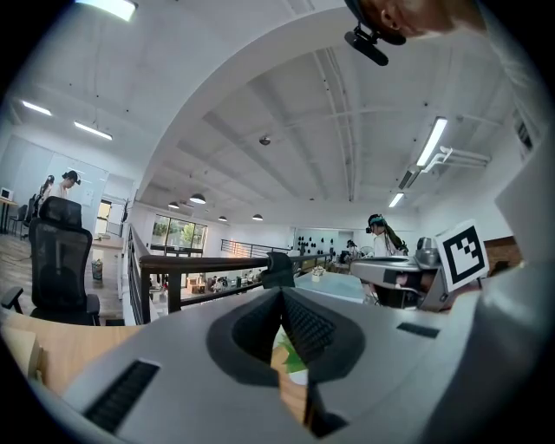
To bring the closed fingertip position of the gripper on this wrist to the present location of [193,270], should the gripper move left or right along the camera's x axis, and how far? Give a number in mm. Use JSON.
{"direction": "left", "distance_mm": 437}

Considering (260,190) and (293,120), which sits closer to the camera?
(293,120)

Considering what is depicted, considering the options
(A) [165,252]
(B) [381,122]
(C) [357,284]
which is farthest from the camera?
(A) [165,252]

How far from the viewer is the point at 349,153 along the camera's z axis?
2.60m

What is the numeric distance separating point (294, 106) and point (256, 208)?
17.128ft

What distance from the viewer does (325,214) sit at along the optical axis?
5.53 meters

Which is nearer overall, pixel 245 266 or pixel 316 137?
pixel 245 266

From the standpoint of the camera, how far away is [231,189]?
5792 millimetres

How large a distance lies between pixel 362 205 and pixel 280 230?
3749mm

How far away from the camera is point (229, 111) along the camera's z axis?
2126 millimetres

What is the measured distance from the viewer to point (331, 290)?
118.3cm

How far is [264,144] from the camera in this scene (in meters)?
2.09

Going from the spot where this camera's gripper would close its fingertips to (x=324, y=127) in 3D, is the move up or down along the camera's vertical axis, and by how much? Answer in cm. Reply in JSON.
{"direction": "up", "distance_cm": 205.8}

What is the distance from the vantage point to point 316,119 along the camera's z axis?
6.642 ft

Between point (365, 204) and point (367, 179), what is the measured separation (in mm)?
1591

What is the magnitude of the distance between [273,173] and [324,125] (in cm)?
243.2

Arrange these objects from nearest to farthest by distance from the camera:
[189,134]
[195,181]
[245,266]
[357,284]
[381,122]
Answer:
[245,266]
[357,284]
[381,122]
[189,134]
[195,181]

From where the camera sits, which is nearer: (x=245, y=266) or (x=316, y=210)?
(x=245, y=266)

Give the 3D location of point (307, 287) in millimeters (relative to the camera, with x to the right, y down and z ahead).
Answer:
(317, 676, 1272)

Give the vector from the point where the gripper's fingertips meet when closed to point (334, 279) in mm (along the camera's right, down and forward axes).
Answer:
(752, 699, 1468)

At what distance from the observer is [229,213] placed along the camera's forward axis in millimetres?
7023

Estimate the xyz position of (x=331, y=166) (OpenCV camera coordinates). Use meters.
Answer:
(1.622, -1.711, 3.539)

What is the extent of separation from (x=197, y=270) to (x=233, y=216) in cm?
666.9

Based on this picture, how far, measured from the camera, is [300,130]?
8.181 ft

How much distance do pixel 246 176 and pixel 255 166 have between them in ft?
2.85

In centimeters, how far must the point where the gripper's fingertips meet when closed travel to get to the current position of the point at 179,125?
164.9

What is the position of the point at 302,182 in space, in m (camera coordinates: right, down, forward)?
(0.960, -1.572, 4.836)
